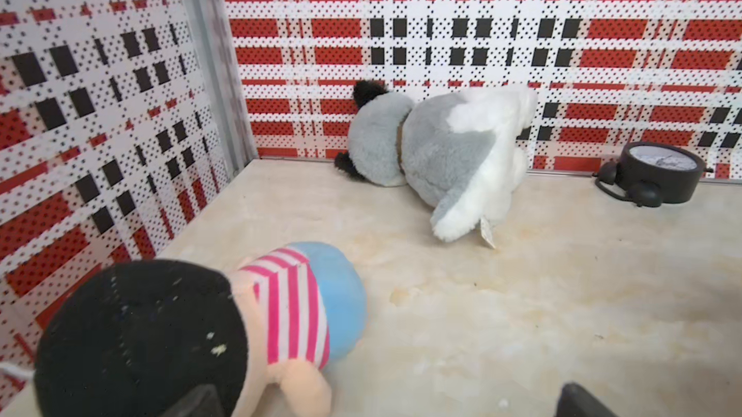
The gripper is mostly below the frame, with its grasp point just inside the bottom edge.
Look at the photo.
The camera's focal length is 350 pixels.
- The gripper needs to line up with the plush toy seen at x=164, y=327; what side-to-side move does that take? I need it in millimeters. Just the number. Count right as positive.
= -107
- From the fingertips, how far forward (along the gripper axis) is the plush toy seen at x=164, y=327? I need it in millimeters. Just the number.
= 64
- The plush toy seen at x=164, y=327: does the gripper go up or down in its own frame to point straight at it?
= down
